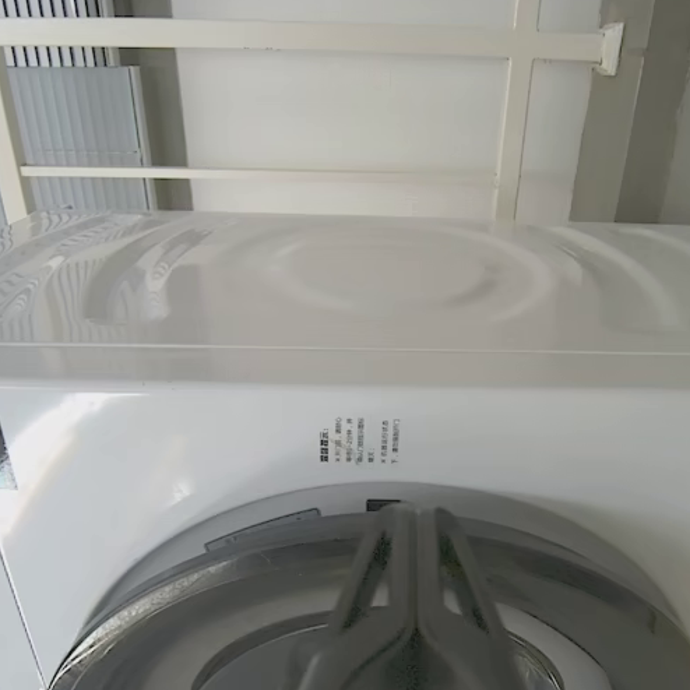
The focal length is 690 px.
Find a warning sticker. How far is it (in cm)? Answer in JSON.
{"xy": [361, 440], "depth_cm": 38.6}
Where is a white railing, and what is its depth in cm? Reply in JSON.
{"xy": [523, 42], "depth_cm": 97.4}
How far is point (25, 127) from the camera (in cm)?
109.1
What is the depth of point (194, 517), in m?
0.411
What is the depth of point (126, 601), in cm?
39.6
